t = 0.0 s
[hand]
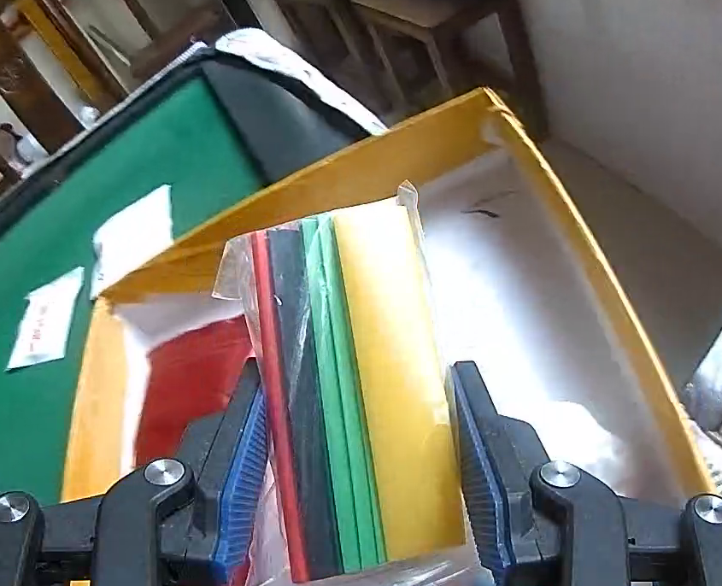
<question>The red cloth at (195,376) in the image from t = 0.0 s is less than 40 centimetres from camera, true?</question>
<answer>yep</answer>
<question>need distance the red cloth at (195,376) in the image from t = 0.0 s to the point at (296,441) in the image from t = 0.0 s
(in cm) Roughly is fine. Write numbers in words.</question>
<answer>thirteen centimetres</answer>
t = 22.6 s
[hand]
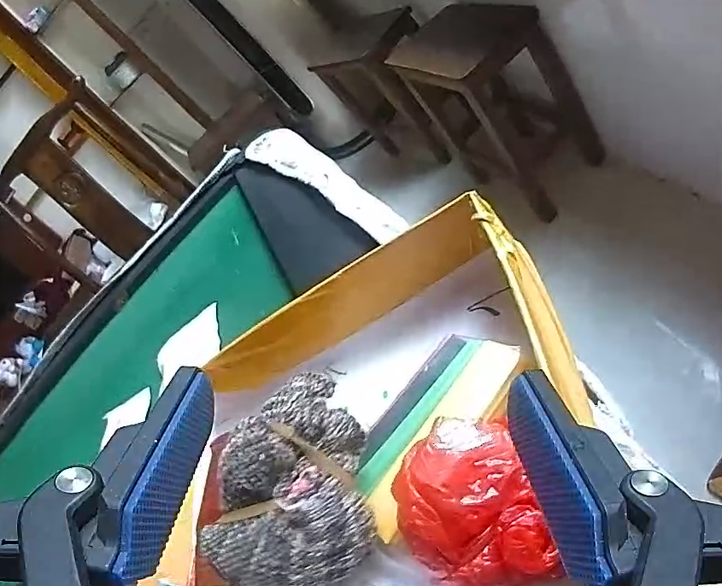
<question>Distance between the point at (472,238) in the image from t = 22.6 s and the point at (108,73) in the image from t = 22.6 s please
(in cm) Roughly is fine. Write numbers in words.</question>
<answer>two hundred fifteen centimetres</answer>
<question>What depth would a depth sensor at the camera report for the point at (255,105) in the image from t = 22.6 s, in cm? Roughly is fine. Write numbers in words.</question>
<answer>one hundred ninety-five centimetres</answer>
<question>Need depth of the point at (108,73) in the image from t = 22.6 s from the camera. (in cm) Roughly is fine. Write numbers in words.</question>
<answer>one hundred eighty-six centimetres</answer>
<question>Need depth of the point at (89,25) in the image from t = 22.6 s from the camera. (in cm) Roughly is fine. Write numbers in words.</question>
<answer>one hundred seventy-six centimetres</answer>
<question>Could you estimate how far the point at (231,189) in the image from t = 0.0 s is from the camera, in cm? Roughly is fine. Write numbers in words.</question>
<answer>thirty-six centimetres</answer>
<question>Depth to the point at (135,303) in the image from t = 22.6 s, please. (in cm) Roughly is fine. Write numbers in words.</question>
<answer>fifty-seven centimetres</answer>
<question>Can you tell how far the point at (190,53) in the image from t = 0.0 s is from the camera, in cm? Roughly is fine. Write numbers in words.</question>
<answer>fifty-three centimetres</answer>
